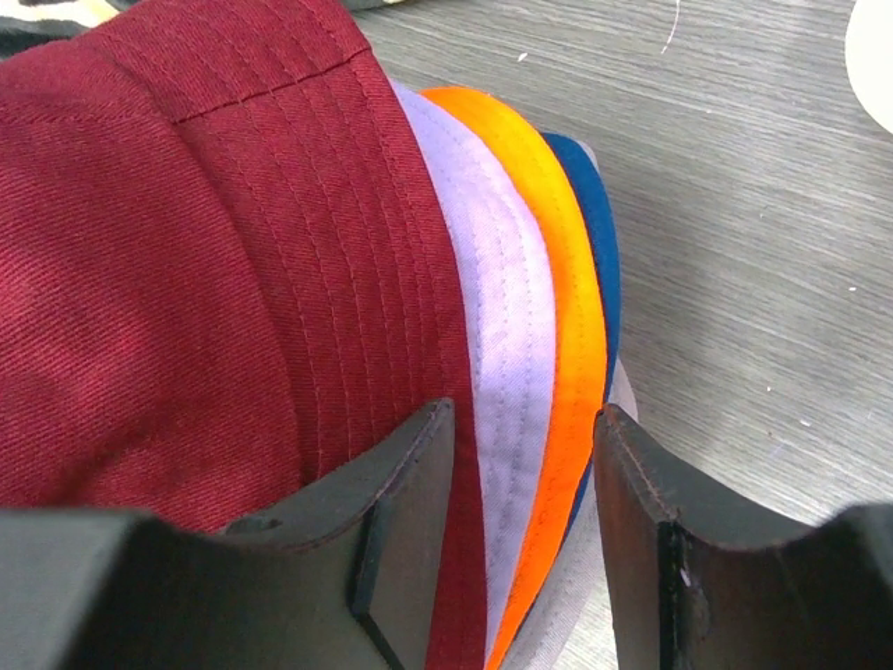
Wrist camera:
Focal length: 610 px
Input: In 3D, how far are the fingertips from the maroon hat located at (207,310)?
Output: Estimated at 7.3 cm.
